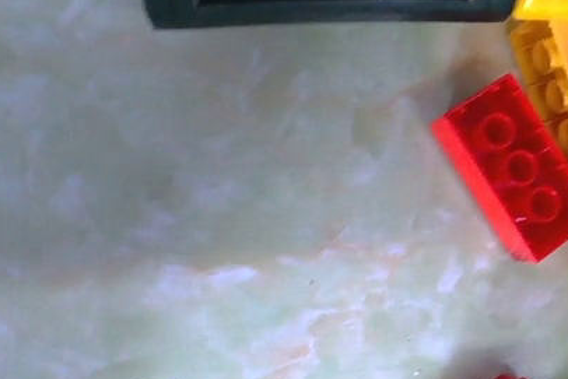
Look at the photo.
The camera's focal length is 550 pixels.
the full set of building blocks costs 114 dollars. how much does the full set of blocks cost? the full set costs 114 dollars.
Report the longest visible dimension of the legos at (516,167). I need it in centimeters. 6.4
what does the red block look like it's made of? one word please plastic
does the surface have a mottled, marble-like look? yes, it does
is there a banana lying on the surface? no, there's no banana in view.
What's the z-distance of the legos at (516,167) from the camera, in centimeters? 20.4
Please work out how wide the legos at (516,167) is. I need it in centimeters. 3.6
